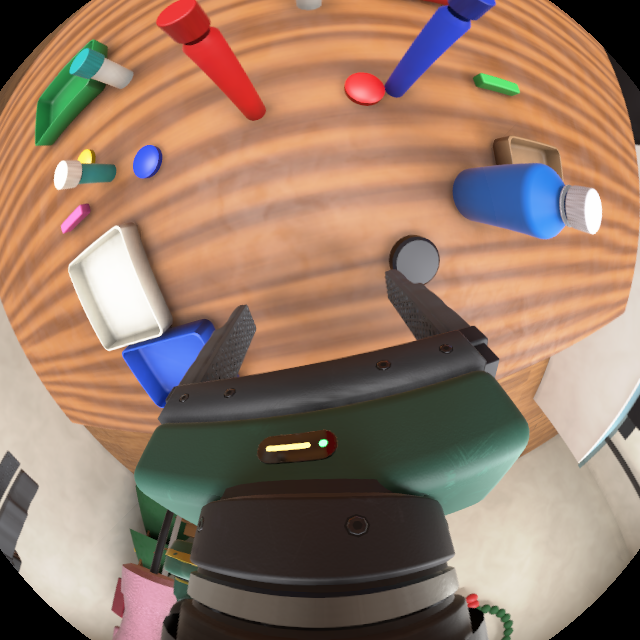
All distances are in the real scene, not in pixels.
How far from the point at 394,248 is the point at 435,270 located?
46mm

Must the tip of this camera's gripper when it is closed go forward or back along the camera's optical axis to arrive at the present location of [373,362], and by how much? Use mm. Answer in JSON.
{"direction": "back", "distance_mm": 115}

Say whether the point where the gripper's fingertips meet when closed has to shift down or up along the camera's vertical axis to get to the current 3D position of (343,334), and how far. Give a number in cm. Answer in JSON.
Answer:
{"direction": "down", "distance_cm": 3.1}

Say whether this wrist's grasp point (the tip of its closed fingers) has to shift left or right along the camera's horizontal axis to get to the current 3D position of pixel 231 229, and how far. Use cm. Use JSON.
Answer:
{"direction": "left", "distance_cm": 8.1}

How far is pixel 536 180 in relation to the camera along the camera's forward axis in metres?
0.085

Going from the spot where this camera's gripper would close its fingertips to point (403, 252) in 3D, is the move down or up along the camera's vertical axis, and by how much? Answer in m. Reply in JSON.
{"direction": "up", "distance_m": 0.046}

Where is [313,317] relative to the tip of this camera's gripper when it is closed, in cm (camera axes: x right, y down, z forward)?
(-0.5, 1.2, 6.0)

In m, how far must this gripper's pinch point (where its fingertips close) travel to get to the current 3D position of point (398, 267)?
0.084

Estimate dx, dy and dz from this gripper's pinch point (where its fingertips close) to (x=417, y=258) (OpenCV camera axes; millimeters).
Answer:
(92, -42, 17)

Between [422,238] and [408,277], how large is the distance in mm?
39

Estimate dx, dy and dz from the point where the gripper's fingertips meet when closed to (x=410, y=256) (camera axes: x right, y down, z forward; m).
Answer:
(0.085, -0.043, 0.016)

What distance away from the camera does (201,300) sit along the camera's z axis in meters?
0.233

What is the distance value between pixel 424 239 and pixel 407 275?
3.8 cm

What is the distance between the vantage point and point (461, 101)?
135 millimetres

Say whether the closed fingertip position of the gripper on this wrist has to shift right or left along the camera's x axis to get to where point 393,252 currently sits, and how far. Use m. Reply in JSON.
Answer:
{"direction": "right", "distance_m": 0.070}

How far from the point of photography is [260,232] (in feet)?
0.668

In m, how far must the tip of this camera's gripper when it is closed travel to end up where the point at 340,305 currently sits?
0.059

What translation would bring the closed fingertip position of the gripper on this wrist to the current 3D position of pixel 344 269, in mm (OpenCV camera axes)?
(25, -33, 37)

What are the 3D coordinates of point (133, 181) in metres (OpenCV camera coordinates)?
(-0.199, -0.148, 0.166)

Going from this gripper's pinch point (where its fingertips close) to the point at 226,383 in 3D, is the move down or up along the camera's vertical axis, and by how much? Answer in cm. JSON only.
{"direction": "down", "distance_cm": 3.8}
